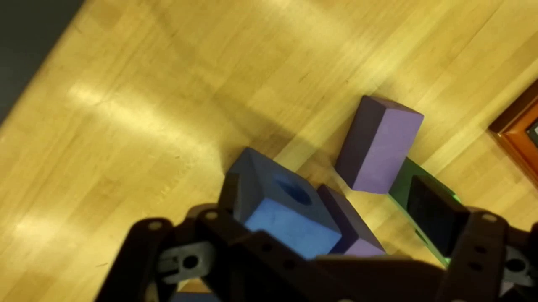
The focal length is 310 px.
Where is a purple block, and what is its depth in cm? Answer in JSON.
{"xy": [385, 125], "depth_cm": 24.5}
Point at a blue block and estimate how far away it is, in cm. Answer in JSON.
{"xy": [279, 208], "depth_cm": 20.9}
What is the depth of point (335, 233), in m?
0.23
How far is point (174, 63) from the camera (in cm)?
22.4
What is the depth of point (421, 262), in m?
0.09
